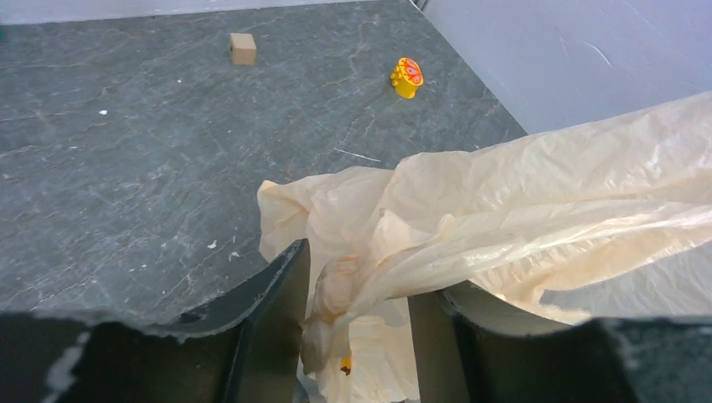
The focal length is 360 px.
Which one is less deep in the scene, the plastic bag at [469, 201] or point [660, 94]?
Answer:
The plastic bag at [469, 201] is nearer the lens.
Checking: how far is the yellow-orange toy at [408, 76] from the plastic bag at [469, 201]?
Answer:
Close to 47.4 centimeters.
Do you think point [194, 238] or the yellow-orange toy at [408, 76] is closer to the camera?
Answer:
It's point [194, 238].
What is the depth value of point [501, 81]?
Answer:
Somewhere near 74.8 centimeters.
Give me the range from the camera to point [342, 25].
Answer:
I'd say 65.2 centimeters.
